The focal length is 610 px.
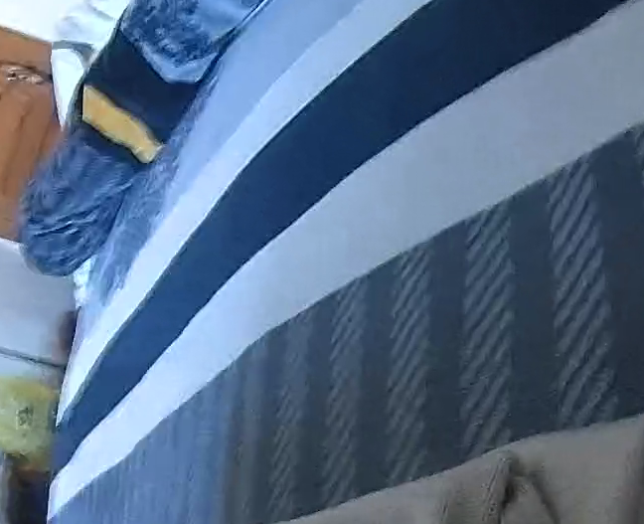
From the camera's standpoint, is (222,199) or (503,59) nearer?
(503,59)

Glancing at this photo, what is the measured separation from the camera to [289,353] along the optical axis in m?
0.27

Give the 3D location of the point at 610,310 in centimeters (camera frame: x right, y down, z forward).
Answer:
(7.1, 1.0, 14.1)

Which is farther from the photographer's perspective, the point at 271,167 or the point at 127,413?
the point at 127,413

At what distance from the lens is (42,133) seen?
79.58 inches

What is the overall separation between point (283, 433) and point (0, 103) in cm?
209.6

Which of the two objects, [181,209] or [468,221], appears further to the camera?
[181,209]

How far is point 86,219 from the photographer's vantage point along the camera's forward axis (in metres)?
0.97

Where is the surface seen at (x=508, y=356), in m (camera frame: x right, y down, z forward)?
(0.052, 0.026, 0.164)

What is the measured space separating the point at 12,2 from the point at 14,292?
1.20m

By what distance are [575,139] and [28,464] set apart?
71.40 inches

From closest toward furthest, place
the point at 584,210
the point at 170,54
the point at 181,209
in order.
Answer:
the point at 584,210
the point at 181,209
the point at 170,54

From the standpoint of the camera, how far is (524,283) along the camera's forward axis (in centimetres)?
17.1

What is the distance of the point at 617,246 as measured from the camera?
0.484ft

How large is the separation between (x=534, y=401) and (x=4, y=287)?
8.432 feet

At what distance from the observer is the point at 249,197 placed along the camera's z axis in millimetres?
403

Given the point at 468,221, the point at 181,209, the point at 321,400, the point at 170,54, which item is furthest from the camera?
the point at 170,54

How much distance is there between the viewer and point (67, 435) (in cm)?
77.6

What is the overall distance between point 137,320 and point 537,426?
0.48 m

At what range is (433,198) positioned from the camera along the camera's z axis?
0.23m

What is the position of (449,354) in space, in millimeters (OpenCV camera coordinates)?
(39, 28, 185)

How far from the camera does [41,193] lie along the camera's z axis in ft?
3.20

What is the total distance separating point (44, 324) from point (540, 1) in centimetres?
247.6
